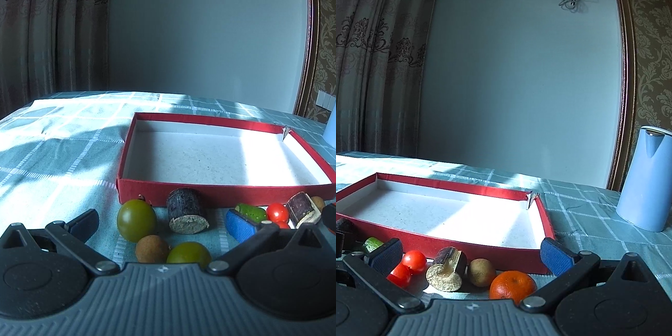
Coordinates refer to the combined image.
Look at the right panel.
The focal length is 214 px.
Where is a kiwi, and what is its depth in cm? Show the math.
Location: (481, 271)
Edge pixels: (467, 273), (496, 273)
Apparent span = 496 - 467 = 29 px
Physical span ≈ 2.8 cm
Depth = focal length * physical span / apparent span = 214 * 2.8 / 29 = 20.7 cm
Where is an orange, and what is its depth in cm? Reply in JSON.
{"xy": [512, 285], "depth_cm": 16.6}
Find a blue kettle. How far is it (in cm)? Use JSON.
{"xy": [649, 181], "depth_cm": 34.8}
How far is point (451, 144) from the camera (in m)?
1.316
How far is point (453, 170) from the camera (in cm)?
62.4
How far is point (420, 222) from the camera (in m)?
0.306
